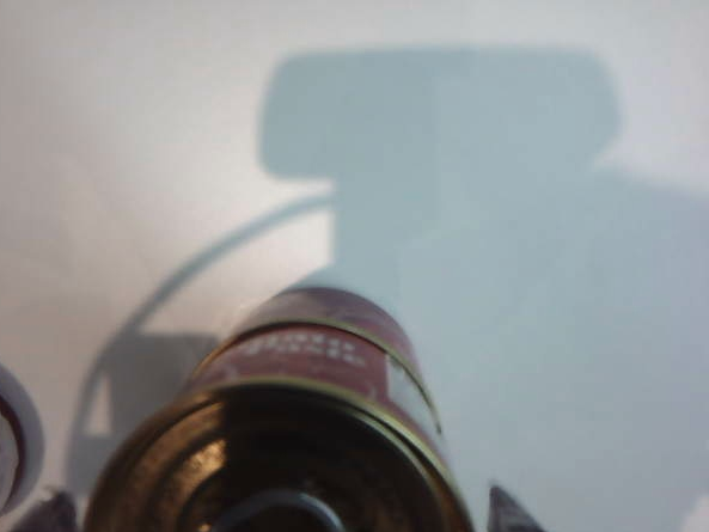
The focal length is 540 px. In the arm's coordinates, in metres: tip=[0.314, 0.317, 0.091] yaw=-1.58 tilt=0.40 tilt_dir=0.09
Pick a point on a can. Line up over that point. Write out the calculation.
Can: at (295, 460)
Spot straight below the gripper: (282, 496)
Offset right in the image ≈ 0.005 m
Offset up in the image ≈ 0.017 m
Image right, in the arm's axes = (cos(yaw), sin(yaw)) = (cos(-1.58), sin(-1.58)) = (-0.009, -1.000)
Image up, in the arm's axes = (-sin(yaw), cos(yaw)) = (1.000, -0.009)
Move = offset right · image right + offset up · image up = 0.005 · (-0.009, -1.000) + 0.017 · (1.000, -0.009) = (0.017, -0.005) m
Goal = tip + move = (0.314, 0.317) + (0.017, -0.005) = (0.331, 0.312) m
Distance to move = √(0.017² + (-0.005)²) = 0.018 m
Already lined up (within 0.02 m)? 0.018 < 0.02, so yes
